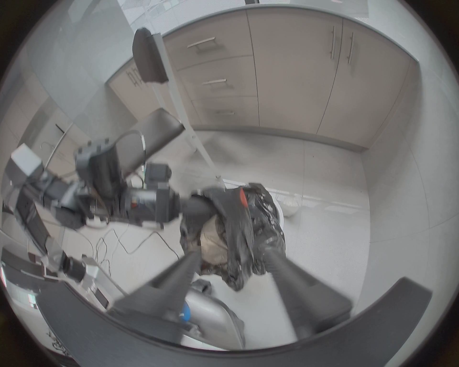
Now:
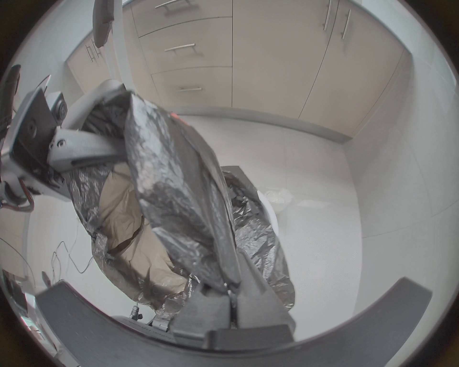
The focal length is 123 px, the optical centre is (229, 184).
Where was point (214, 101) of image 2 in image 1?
[244, 122]
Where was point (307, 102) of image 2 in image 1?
[323, 120]
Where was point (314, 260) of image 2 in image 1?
[321, 256]
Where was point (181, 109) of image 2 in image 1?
[217, 126]
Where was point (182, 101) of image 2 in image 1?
[218, 121]
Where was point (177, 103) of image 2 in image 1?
[214, 122]
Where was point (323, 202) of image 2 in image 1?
[334, 208]
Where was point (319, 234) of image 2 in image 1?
[328, 235]
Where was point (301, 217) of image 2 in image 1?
[313, 219]
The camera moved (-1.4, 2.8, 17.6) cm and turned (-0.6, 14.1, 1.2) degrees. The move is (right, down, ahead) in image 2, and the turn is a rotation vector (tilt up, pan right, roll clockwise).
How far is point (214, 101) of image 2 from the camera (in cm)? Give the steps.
Match in image 1: (244, 122)
Lens distortion: too large to triangulate
Depth by eye ≈ 60.9 cm
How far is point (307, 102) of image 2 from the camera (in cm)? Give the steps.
Match in image 1: (323, 120)
Lens distortion: too large to triangulate
Depth by eye ≈ 48.2 cm
